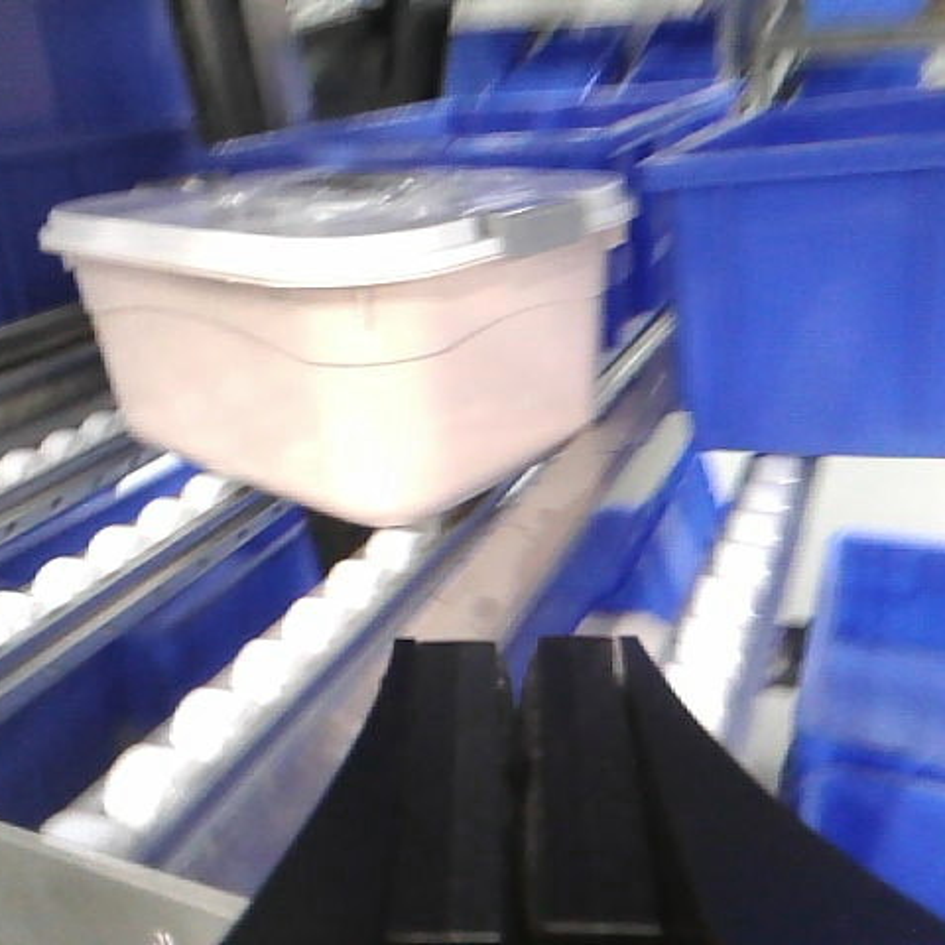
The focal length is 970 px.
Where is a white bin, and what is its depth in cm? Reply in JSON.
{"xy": [349, 315], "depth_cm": 42.8}
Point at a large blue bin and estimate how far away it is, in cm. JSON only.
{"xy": [900, 256], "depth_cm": 48.3}
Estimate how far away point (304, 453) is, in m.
0.487
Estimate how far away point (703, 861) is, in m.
0.074
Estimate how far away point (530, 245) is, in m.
0.454
